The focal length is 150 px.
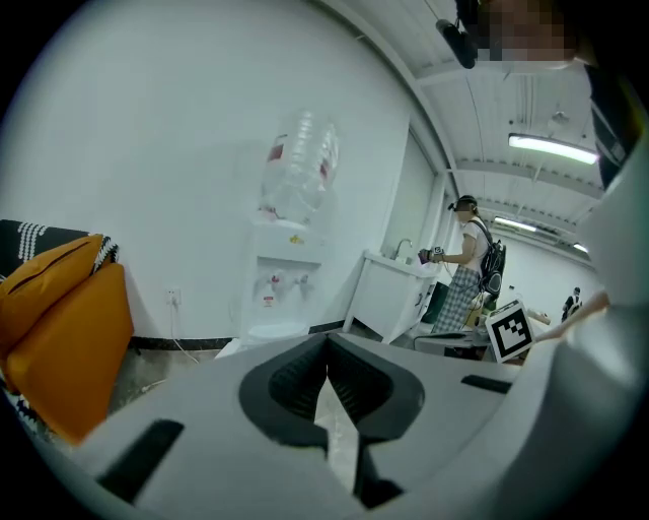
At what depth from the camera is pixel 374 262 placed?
1.268m

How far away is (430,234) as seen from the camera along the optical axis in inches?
96.26

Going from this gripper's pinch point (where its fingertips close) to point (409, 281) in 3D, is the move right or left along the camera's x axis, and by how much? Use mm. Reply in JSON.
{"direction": "right", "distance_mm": 616}

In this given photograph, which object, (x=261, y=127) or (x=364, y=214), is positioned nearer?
(x=261, y=127)

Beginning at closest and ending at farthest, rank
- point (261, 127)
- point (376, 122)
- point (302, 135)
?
point (302, 135) < point (261, 127) < point (376, 122)

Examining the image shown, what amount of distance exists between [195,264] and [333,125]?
34.94 inches

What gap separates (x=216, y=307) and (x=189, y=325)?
206 mm

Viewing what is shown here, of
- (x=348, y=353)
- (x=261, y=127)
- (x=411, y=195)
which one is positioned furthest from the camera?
(x=411, y=195)

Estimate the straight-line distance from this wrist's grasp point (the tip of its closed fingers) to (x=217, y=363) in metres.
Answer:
0.080

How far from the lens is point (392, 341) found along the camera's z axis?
140.6 centimetres

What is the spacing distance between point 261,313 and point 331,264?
2.270 ft

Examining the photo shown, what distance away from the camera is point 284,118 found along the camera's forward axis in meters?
0.469

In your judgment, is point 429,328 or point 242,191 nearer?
point 242,191

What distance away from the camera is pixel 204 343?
0.725 m

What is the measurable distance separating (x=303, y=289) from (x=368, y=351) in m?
0.544

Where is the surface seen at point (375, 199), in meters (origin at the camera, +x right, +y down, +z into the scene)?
(0.441, -0.510, 1.239)

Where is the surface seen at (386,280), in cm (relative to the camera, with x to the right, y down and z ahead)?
(50.0, 18.0, 117.4)

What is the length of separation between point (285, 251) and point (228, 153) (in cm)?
57.9

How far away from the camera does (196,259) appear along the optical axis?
61.7 cm

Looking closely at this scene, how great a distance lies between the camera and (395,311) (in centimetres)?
109.1

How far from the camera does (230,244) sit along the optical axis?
0.703 m

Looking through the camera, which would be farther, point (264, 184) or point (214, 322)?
point (214, 322)

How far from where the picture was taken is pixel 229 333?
0.813m

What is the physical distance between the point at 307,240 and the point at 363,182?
871 mm

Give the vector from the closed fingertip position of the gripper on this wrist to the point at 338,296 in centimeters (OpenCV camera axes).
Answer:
(10.8, 26.9, 117.8)

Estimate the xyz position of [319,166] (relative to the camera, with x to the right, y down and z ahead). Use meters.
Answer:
(-0.017, -0.339, 0.511)

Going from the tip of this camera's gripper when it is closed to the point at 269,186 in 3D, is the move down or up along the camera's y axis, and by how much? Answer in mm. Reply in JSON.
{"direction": "up", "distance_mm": 311}
